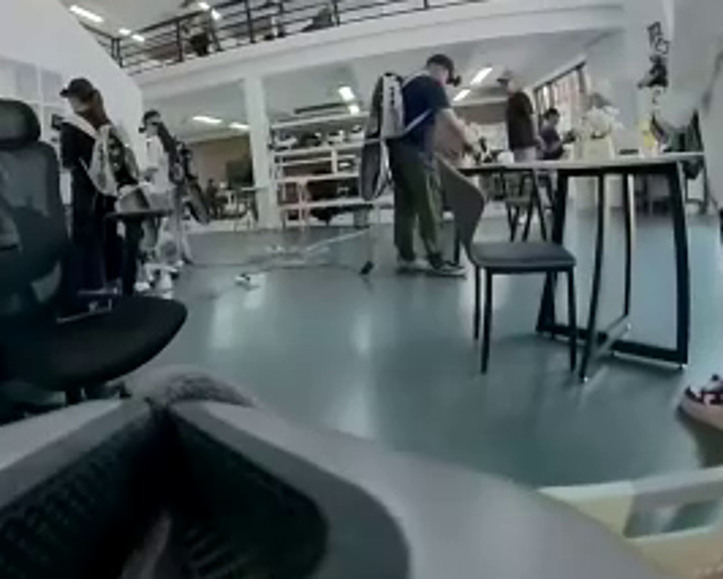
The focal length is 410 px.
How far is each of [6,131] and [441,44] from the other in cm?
549.4

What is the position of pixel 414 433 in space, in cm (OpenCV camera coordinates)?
(17.7, 44.2, 136.2)

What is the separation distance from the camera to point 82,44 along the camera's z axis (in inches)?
110.16

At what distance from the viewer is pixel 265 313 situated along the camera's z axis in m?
2.437

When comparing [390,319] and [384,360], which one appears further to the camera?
[390,319]

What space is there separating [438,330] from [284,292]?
1162mm

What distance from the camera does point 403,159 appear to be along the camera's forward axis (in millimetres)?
2797

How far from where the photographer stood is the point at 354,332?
7.108 feet

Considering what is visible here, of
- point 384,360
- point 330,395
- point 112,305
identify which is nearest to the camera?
point 112,305

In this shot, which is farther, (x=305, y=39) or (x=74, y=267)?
(x=305, y=39)

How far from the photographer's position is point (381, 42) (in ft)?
16.764

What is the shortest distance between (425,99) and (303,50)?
346.7cm

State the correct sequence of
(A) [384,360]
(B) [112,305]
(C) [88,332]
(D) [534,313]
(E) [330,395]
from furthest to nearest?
(D) [534,313], (A) [384,360], (E) [330,395], (B) [112,305], (C) [88,332]

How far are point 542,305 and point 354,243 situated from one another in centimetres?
277.5

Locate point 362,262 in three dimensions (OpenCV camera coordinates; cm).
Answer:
(1.5, -22.8, 366.4)

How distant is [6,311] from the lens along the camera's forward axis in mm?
887

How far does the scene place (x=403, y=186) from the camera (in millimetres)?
2914

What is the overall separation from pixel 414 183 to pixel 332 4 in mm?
4047

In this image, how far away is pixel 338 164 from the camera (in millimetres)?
5914

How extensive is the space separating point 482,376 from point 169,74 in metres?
6.038

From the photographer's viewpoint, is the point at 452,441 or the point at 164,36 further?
the point at 164,36

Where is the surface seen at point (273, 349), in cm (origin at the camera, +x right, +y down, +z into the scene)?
(-40.0, 28.9, 196.1)

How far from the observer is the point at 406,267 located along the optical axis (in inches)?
130.26
